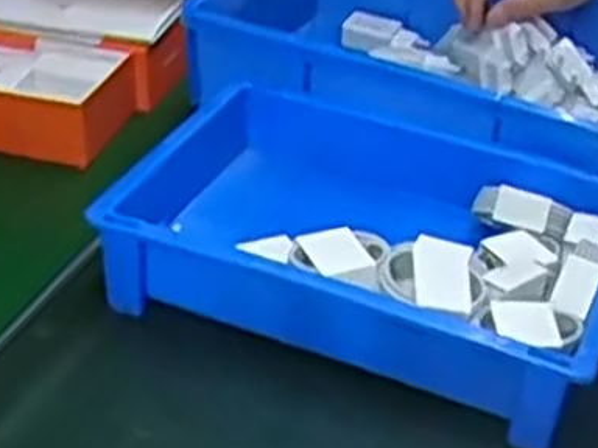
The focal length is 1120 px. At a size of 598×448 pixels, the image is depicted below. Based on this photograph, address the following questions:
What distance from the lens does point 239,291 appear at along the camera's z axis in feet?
2.188

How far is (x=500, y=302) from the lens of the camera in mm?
648

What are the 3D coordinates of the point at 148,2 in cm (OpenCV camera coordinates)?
(-12.3, -18.3, 93.2)

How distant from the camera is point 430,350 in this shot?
24.73 inches

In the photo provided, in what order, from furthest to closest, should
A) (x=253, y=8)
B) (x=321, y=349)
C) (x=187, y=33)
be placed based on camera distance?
(x=253, y=8), (x=187, y=33), (x=321, y=349)

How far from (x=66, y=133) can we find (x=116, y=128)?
0.222 ft

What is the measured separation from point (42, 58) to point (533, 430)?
0.511m

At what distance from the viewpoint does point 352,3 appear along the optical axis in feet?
3.347

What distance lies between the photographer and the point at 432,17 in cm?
101.8

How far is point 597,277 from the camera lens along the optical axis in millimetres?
676

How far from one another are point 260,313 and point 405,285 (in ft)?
0.300

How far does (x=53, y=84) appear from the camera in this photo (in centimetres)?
91.2

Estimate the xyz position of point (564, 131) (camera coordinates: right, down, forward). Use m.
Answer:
(0.185, -0.064, 0.770)

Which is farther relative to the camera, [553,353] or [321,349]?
[321,349]

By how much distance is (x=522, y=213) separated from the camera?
2.459 feet

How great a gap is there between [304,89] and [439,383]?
0.286 m

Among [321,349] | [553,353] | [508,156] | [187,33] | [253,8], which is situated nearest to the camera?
[553,353]

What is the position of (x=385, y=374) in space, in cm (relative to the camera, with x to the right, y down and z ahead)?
(5.1, 8.8, 66.1)

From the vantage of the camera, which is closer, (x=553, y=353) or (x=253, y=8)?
(x=553, y=353)

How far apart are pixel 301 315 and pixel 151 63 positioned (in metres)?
0.337

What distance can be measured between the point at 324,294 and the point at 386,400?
77 mm

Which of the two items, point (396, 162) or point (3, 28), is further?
point (3, 28)

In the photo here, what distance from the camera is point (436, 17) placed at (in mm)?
1015
